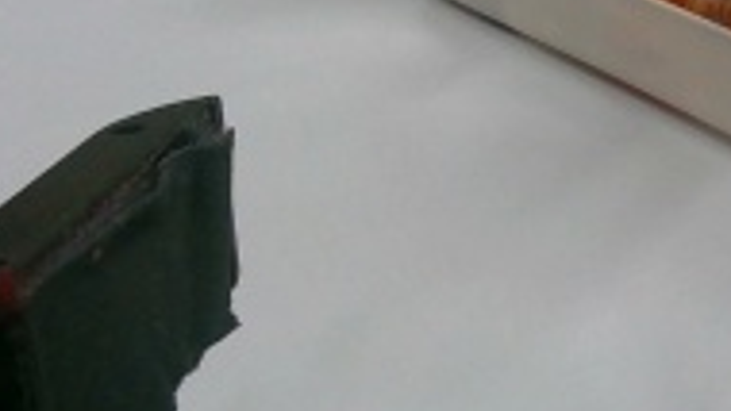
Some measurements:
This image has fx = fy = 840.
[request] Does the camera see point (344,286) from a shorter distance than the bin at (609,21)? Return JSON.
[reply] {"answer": true}
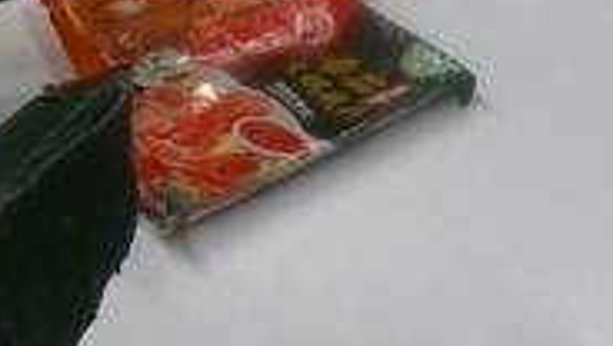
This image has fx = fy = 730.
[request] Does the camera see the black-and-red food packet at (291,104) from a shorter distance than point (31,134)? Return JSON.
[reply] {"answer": false}
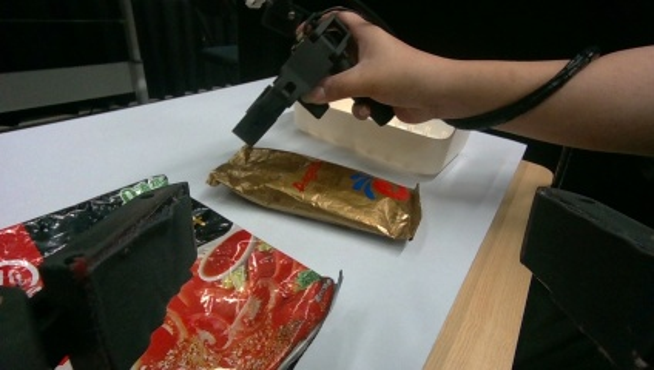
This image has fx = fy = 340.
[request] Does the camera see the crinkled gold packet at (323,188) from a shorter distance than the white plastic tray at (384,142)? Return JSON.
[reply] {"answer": true}
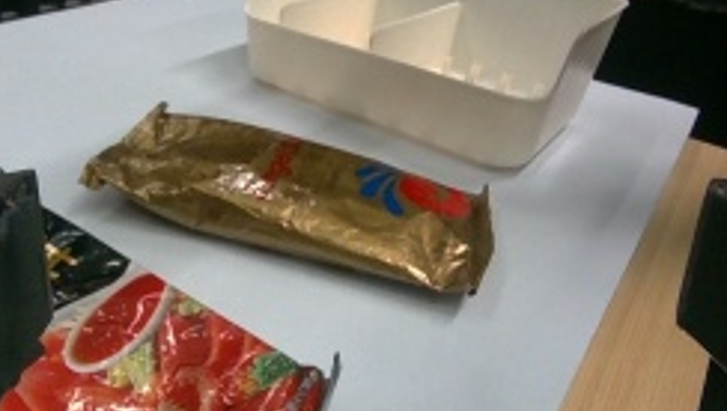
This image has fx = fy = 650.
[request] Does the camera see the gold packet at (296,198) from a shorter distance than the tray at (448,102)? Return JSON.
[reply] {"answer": true}
